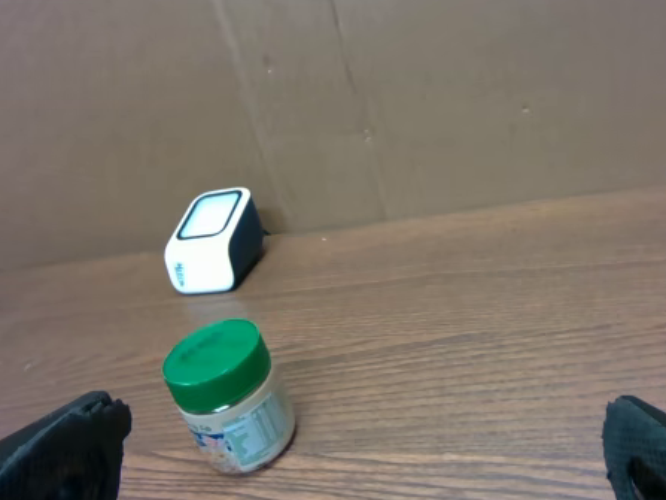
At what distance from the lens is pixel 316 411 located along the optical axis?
0.368 metres

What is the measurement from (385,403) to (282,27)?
0.448 meters

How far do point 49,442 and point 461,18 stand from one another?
0.552 meters

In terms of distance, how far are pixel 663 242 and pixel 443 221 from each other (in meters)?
0.246

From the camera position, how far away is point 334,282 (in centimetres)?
54.0

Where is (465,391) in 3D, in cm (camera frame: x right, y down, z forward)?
(9.5, 10.1, 34.1)

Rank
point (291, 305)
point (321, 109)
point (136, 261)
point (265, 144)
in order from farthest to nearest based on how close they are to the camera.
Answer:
point (136, 261) → point (265, 144) → point (321, 109) → point (291, 305)

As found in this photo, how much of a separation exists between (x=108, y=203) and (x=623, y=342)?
74.1 cm

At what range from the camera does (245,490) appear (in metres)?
0.323

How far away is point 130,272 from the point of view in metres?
0.736

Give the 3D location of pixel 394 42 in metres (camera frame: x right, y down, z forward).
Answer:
(0.071, -0.239, 0.548)

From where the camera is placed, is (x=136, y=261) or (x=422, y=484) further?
(x=136, y=261)

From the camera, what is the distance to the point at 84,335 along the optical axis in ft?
1.948

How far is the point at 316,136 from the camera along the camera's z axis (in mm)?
630

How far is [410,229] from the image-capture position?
0.607m

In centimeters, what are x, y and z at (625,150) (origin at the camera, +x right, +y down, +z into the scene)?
(33.8, -11.6, 52.9)

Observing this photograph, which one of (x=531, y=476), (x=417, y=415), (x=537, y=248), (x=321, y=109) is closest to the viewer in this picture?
(x=531, y=476)

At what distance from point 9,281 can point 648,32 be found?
990mm

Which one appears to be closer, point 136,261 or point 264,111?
point 264,111

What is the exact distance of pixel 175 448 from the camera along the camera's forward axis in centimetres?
37.7

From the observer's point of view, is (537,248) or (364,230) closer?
(537,248)

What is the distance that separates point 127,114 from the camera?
0.700 meters

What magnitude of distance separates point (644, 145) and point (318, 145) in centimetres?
39.3
